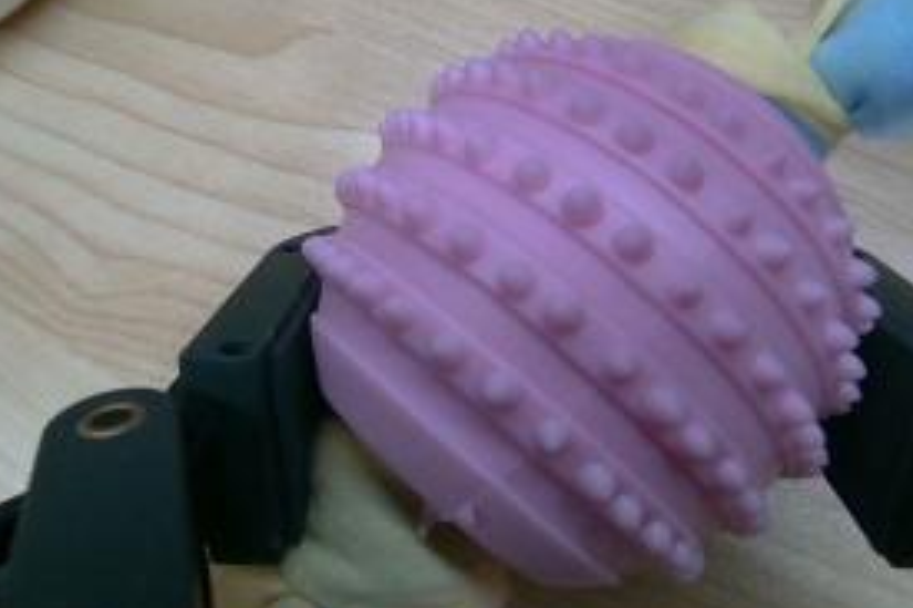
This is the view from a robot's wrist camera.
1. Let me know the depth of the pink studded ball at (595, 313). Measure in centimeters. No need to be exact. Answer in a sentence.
Seen from the camera, the pink studded ball at (595, 313) lies at a depth of 6 cm.
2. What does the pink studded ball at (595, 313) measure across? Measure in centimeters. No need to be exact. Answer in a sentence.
In reality, the pink studded ball at (595, 313) is 5 cm wide.
